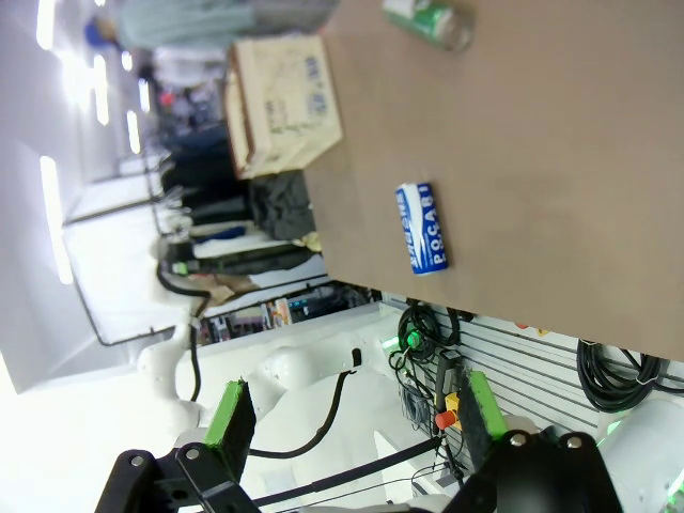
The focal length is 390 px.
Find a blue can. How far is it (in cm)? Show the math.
Pixel: (422, 228)
Endpoints: (412, 184), (431, 272)
Span in pixels = sqrt((431 - 412)^2 + (272 - 184)^2) = 90 px
True span: about 12.8 cm
Depth = focal length * true span / span in pixels = 390 * 12.8 / 90 = 55.5 cm
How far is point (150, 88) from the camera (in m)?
2.21
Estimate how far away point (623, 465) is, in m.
0.31
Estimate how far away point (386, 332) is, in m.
1.04
